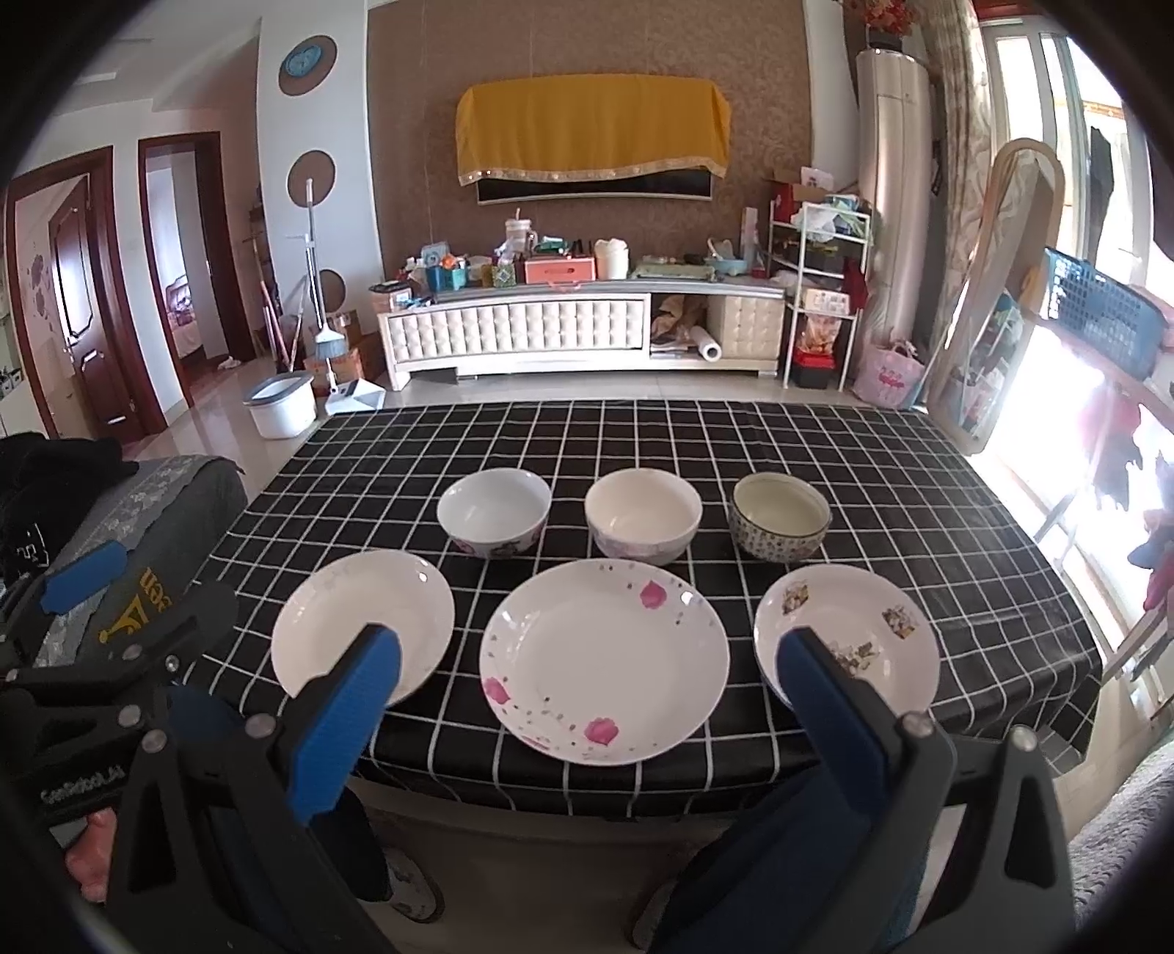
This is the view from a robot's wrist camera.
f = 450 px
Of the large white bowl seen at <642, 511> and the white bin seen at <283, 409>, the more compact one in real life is the large white bowl.
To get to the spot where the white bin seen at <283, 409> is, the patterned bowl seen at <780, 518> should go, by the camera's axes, 56.0in to the left, 14.9in up and 40.6in forward.
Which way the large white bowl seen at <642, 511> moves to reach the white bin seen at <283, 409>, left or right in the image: left.
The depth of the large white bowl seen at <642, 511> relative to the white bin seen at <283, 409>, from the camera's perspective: closer.
